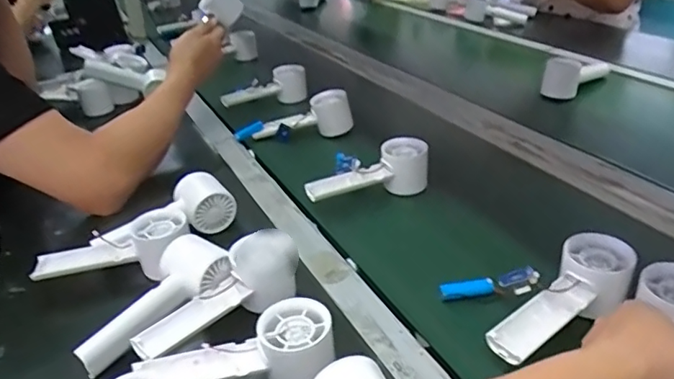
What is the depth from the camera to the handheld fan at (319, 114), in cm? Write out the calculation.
Opposite edges: (252, 136), (351, 111)
Real size across the line of sight ≈ 16.2 cm
Apparent size = √((351 − 252)² + (136 − 111)²) = 102 px
Focal length ≈ 550 px
Distance = focal length × real size ÷ apparent size = 550 × 16.2 ÷ 102 = 87.4 cm
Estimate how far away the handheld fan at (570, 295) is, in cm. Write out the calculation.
Opposite edges: (619, 238), (510, 365)
Real size across the line of sight ≈ 13.9 cm
Apparent size = √((619 − 510)² + (365 − 238)²) = 167 px
Distance = focal length × real size ÷ apparent size = 550 × 13.9 ÷ 167 = 45.8 cm
